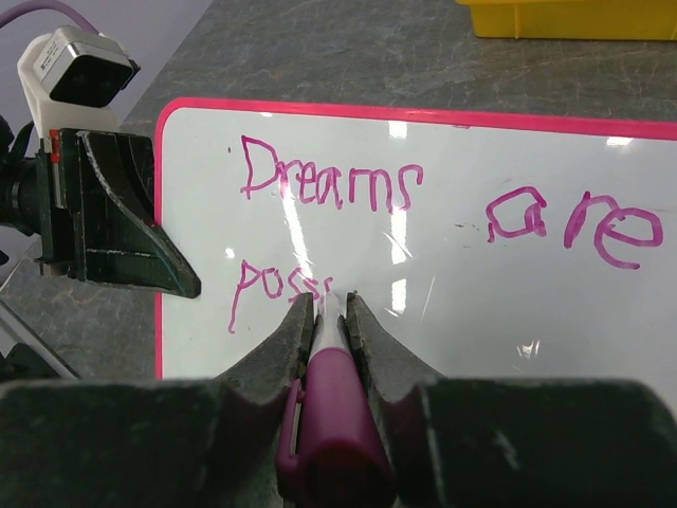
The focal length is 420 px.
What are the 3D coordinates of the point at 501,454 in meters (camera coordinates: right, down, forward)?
(0.013, 0.015, 0.031)

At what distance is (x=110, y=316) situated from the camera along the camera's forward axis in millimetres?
471

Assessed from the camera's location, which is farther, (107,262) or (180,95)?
(180,95)

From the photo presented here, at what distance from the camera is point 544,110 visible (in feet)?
1.203

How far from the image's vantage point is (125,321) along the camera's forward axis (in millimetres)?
459

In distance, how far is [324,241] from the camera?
21.4cm

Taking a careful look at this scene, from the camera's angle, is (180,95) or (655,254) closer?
(655,254)

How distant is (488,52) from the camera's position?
0.421 m

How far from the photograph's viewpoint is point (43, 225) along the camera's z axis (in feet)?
0.861

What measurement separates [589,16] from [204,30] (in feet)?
1.882

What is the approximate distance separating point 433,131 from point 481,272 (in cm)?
6.4

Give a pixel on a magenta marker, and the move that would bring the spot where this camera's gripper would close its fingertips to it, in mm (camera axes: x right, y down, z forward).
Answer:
[333,423], offset (2, 9, -83)

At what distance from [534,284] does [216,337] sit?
19.2cm

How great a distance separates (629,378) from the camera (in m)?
0.151

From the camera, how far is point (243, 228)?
0.239m

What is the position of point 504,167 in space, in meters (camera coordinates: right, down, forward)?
(0.067, -0.035, 0.165)

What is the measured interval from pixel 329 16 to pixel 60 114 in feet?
1.358

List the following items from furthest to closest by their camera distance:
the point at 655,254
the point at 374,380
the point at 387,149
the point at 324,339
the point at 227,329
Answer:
1. the point at 227,329
2. the point at 387,149
3. the point at 655,254
4. the point at 324,339
5. the point at 374,380
